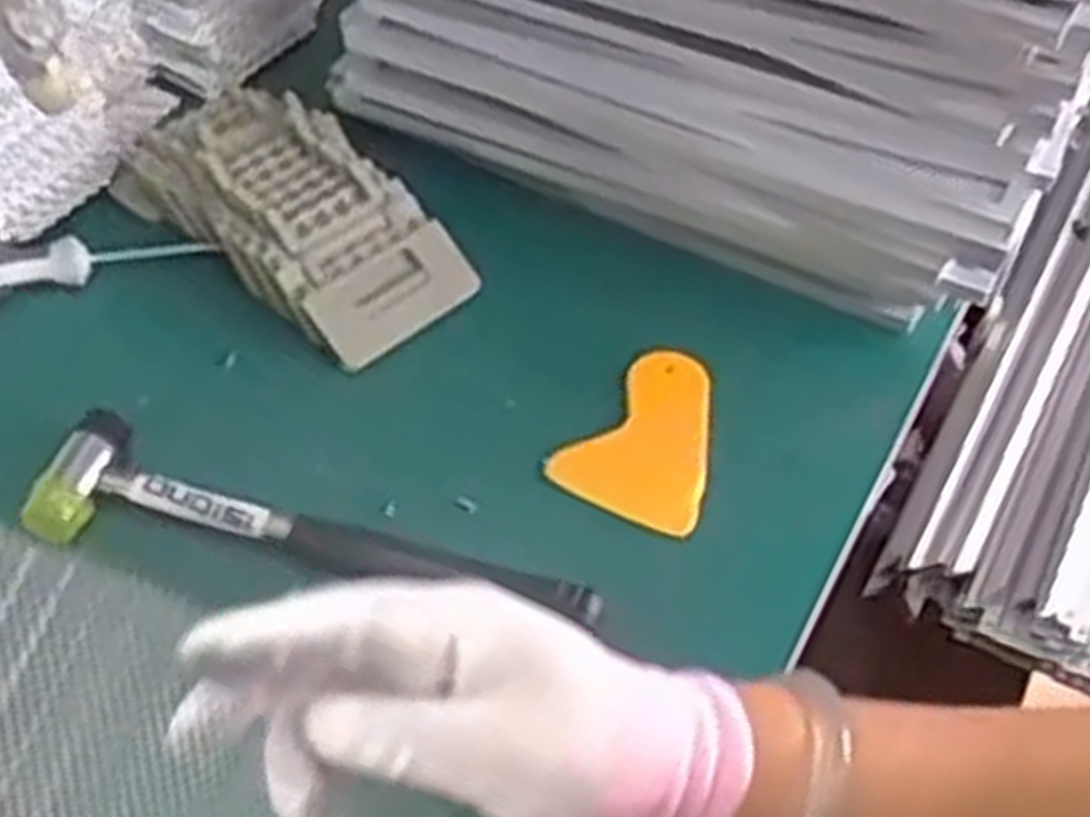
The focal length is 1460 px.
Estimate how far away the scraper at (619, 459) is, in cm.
68.3
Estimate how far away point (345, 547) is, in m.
0.614
